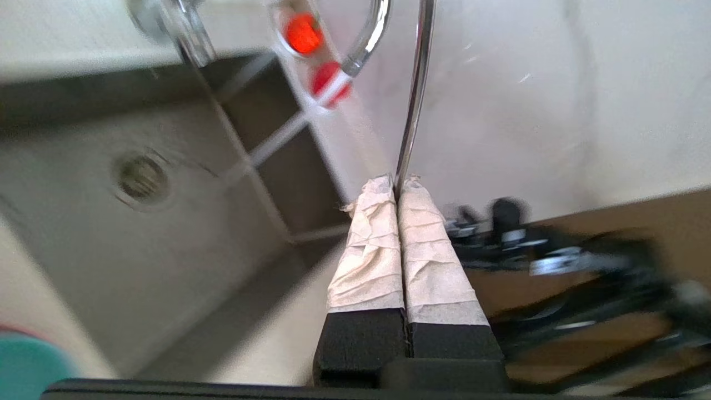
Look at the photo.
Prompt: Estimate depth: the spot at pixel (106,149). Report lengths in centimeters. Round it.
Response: 65

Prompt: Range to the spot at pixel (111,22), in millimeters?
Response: 474

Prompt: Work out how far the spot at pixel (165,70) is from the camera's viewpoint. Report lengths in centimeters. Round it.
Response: 56

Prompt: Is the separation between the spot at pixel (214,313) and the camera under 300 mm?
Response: Nope.

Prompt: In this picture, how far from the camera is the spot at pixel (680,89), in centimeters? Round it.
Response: 57

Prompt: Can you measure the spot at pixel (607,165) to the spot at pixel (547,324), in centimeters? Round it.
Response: 32

